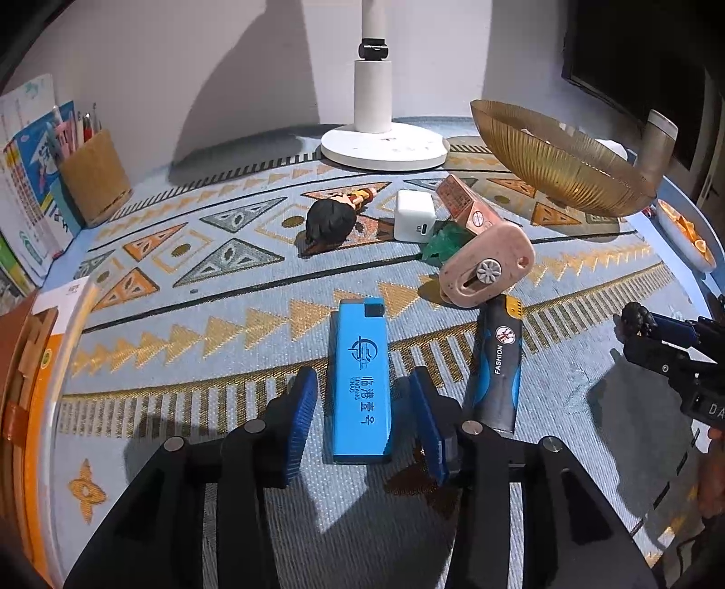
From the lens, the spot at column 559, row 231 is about 8 inches away.
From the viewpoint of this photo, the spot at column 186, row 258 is 7 inches away.
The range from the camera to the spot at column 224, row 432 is 4 inches.
